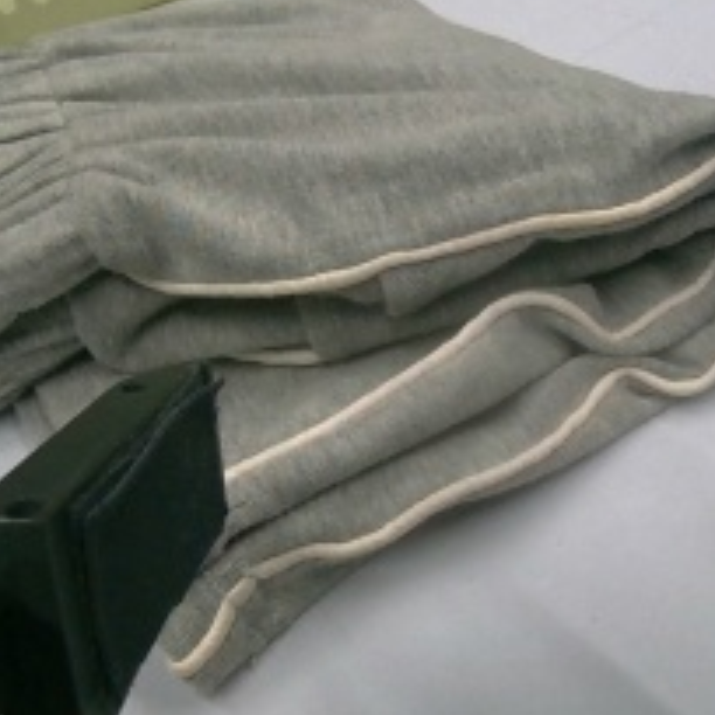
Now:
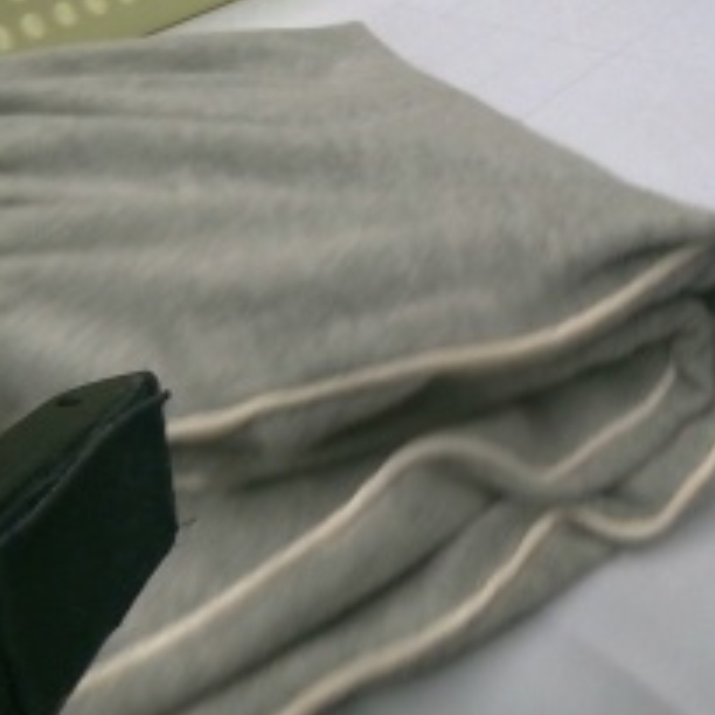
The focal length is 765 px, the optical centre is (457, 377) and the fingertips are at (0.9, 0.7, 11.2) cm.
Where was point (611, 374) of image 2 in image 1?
[664, 262]
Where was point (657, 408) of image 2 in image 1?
[708, 284]
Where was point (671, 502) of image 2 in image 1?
out of view
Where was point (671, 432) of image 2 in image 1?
out of view
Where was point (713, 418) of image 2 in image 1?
out of view
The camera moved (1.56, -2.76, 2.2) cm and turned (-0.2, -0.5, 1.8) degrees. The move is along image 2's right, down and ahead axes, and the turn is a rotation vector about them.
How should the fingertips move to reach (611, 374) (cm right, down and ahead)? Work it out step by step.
In image 1: (664, 262)
Lens distortion: small
Corrected for the turn = (664, 262) rotated by (0.2, 0.5, -1.8) degrees = (668, 252)
Parallax in y = 252 − 374 = -122 px
Pixels from centre = 252 − 377 = -125 px
Depth = (focal length × move down − pixels from centre × move ahead) ÷ parallax = (765 × (-2.76) − (-125) × 2.2) ÷ (-122) = (-2111.4 − (-275)) ÷ (-122) = -1836.4 ÷ (-122) = 15.1 cm
Right of the camera = (x − centre x) × depth ÷ focal length = (611 − 457) × 15.1 ÷ 765 = 3.0 cm
Down from the camera = (y − centre y) × depth ÷ focal length = (374 − 377) × 15.1 ÷ 765 = -0.1 cm
From the fingertips = (right, down, depth) − fingertips = (3.0, -0.1, 15.1) − (0.9, 0.7, 11.2) = (2.1, -0.8, 3.9) cm
If I closed now, would that point be between the fingertips? no
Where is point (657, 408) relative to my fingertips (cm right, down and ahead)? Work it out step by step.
In image 1: (708, 284)
Lens distortion: small
Corrected for the turn = (708, 284) rotated by (0.2, 0.5, -1.8) degrees = (712, 273)
Parallax in y = 273 − 408 = -135 px
Pixels from centre = 273 − 377 = -104 px
Depth = (focal length × move down − pixels from centre × move ahead) ÷ parallax = (765 × (-2.76) − (-104) × 2.2) ÷ (-135) = (-2111.4 − (-228.8)) ÷ (-135) = -1882.6 ÷ (-135) = 13.9 cm
Right of the camera = (x − centre x) × depth ÷ focal length = (657 − 457) × 13.9 ÷ 765 = 3.6 cm
Down from the camera = (y − centre y) × depth ÷ focal length = (408 − 377) × 13.9 ÷ 765 = 0.6 cm
From the fingertips = (right, down, depth) − fingertips = (3.6, 0.6, 13.9) − (0.9, 0.7, 11.2) = (2.7, -0.1, 2.7) cm
If I closed now, would that point be between the fingertips? no
